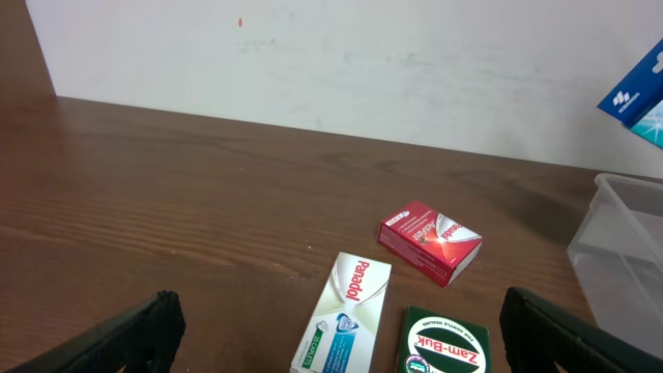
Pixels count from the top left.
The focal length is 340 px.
If the frame stays fixed, which way must the picture move to put the container seen at [615, 250] in the centre, left or right?
Left

Which side edge of the image, right or left, would the container seen at [615, 250] reach first if pushed sideways along the shortest route out?
Right

